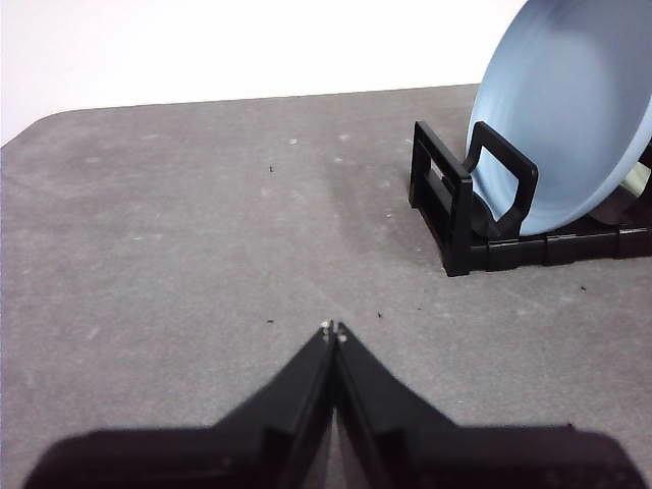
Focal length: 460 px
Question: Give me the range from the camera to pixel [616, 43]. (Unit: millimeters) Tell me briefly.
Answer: Pixel [616, 43] is at a depth of 313mm.

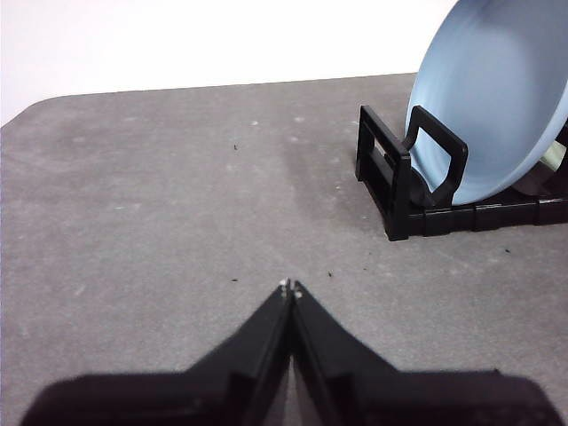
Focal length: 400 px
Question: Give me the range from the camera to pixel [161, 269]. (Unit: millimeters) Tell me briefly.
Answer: Pixel [161, 269] is at a depth of 317mm.

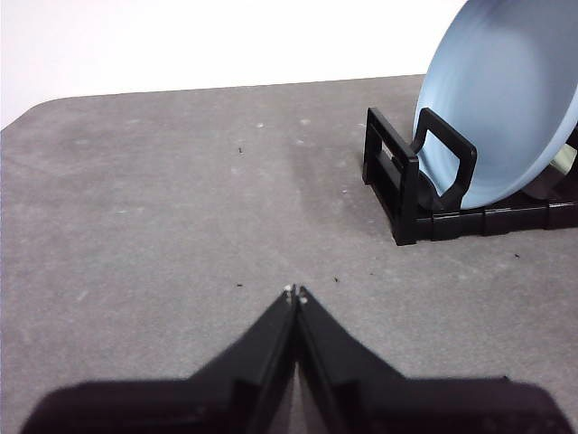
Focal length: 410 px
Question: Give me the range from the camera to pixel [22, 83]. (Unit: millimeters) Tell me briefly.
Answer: Pixel [22, 83] is at a depth of 690mm.

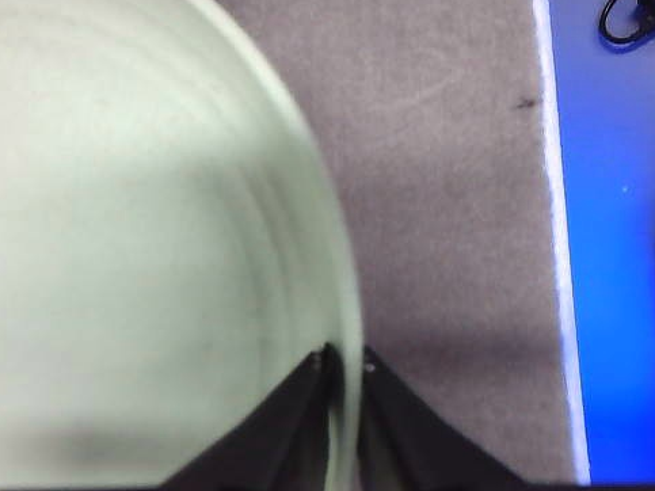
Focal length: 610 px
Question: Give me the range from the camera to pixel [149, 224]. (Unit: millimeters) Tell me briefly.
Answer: Pixel [149, 224] is at a depth of 172mm.

